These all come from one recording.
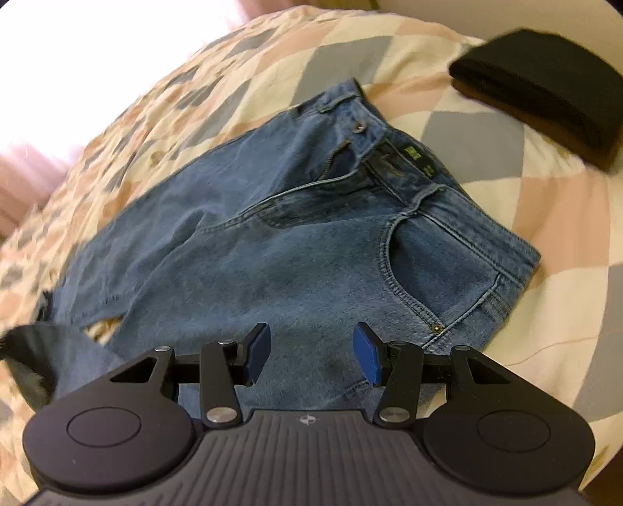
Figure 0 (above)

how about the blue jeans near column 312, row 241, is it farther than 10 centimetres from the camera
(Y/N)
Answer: Y
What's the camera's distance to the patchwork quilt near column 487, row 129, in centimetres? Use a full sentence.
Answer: The distance between the lens and the patchwork quilt near column 487, row 129 is 26.9 centimetres.
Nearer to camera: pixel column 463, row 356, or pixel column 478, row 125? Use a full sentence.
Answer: From the camera's viewpoint, the closer of pixel column 463, row 356 and pixel column 478, row 125 is pixel column 463, row 356.
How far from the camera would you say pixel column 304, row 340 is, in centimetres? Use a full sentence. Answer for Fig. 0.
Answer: Pixel column 304, row 340 lies at roughly 20.3 centimetres from the camera.
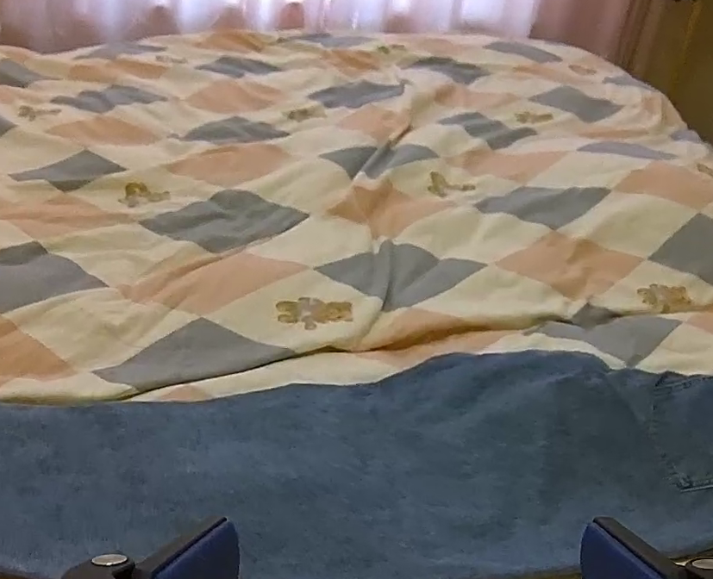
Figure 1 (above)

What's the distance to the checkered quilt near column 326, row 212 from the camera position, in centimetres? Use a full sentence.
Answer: The distance from the camera to the checkered quilt near column 326, row 212 comes out to 83.9 centimetres.
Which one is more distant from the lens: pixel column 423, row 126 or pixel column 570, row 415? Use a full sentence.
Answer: Measured from the camera, the farther of pixel column 423, row 126 and pixel column 570, row 415 is pixel column 423, row 126.
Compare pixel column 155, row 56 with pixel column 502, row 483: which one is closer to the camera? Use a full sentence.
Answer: In the depth comparison of pixel column 155, row 56 and pixel column 502, row 483, the closer one is pixel column 502, row 483.
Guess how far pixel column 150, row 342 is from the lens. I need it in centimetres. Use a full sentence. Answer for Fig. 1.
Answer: The distance between the lens and pixel column 150, row 342 is 64.9 centimetres.
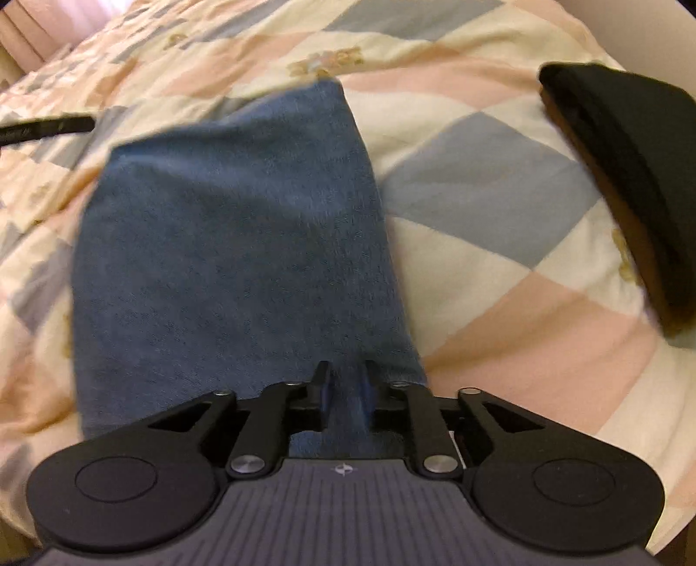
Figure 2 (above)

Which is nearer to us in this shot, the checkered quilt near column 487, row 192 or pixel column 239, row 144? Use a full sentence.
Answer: When the checkered quilt near column 487, row 192 and pixel column 239, row 144 are compared by distance to the camera, the closer is pixel column 239, row 144.
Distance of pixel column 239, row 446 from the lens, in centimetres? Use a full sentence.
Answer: The distance from the camera to pixel column 239, row 446 is 6.1 centimetres.
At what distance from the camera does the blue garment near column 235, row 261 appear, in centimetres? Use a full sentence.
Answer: Looking through the camera, the blue garment near column 235, row 261 is about 15.5 centimetres away.
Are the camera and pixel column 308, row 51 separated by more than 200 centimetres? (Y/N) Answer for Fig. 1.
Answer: N
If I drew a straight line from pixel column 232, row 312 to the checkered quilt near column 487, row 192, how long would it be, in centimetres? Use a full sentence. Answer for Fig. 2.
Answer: Pixel column 232, row 312 and the checkered quilt near column 487, row 192 sit about 18.0 centimetres from each other.
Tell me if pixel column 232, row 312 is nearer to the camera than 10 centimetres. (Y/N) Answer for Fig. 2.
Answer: N
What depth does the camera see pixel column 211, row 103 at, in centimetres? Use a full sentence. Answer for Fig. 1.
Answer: The distance between the lens and pixel column 211, row 103 is 110.1 centimetres.
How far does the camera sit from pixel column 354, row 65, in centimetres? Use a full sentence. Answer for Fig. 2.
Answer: Pixel column 354, row 65 appears at a camera distance of 27.6 centimetres.
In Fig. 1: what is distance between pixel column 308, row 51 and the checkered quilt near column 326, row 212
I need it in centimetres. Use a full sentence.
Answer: The direct distance between pixel column 308, row 51 and the checkered quilt near column 326, row 212 works out to 59.8 centimetres.
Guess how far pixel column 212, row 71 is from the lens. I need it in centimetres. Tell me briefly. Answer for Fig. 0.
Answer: The scene depth at pixel column 212, row 71 is 71.9 centimetres.
